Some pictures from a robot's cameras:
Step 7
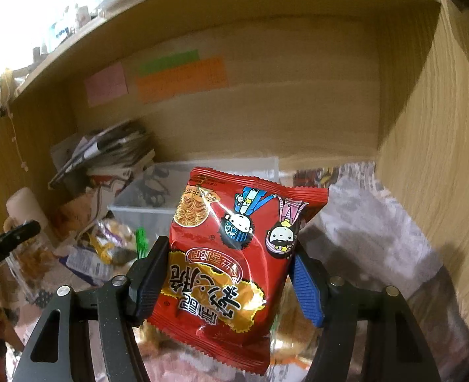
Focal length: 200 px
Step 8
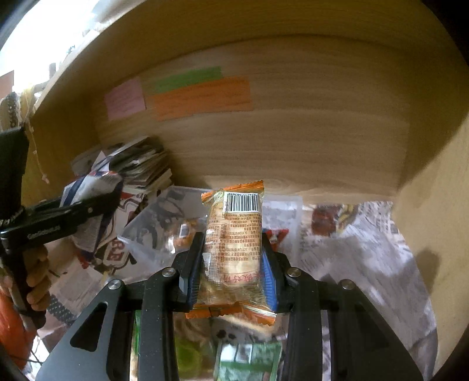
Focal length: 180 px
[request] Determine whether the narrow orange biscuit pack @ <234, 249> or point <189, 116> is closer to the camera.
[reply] The narrow orange biscuit pack @ <234, 249>
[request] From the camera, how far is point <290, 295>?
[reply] 2.7 in
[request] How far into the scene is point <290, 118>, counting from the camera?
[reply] 11.0 in
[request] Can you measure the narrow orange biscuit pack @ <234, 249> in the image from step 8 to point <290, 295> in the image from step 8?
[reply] 1.8 in
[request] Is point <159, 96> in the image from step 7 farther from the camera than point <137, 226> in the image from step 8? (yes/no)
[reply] Yes
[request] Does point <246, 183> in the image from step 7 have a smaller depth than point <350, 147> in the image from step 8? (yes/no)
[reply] Yes
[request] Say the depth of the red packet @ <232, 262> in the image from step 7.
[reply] 3.8 in
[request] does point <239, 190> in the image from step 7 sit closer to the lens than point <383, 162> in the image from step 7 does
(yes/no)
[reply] Yes
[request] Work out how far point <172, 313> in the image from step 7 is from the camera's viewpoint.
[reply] 3.6 in
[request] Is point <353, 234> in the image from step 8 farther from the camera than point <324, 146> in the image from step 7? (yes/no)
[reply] No
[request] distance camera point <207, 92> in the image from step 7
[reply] 14.7 in
